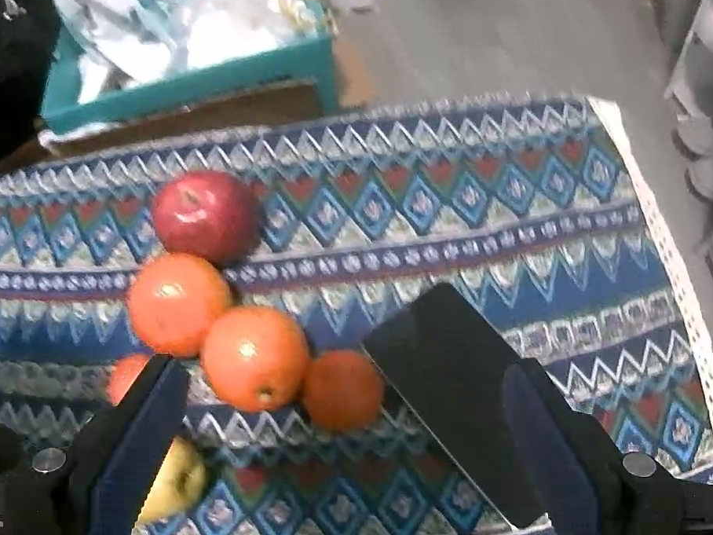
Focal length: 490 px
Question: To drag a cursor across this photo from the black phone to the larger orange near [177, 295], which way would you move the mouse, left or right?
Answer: Left

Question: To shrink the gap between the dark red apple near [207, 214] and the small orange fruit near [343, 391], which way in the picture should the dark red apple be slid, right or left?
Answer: Right

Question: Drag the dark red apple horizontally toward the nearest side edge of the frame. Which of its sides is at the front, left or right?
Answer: Left

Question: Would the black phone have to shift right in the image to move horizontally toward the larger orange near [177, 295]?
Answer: No

